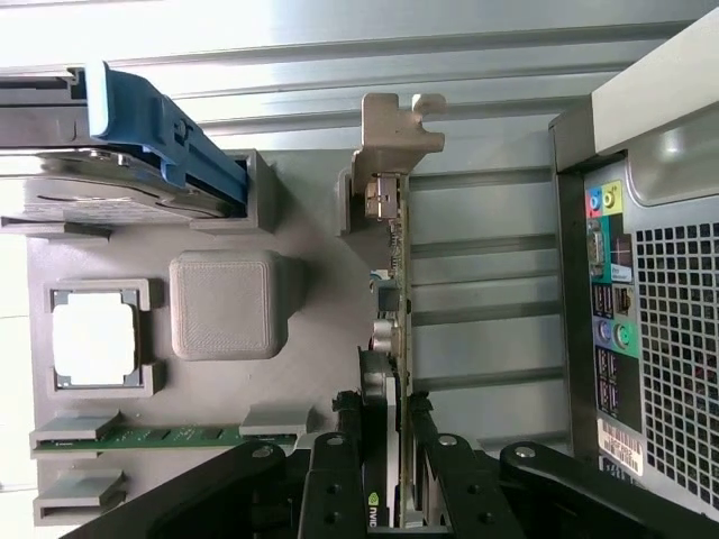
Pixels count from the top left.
Question: The tray at (305, 338): more than 10 cm from the lens or not?
Answer: Yes.

Question: How far is the tray at (305, 338) away from the spot at pixel (156, 62)?
Answer: 18.3 cm.

Question: How much distance separates the camera from the spot at pixel (408, 412)?
Answer: 14.4 cm.

Question: Is it the case that the spot at pixel (205, 504) lies farther from the camera than the spot at pixel (110, 233)?
Answer: No.

Question: Depth estimate for the spot at pixel (282, 16), please.
Answer: 25.4 cm.

Question: Could you check if the spot at pixel (228, 405) is closer to the camera than 40 cm?
Answer: Yes.

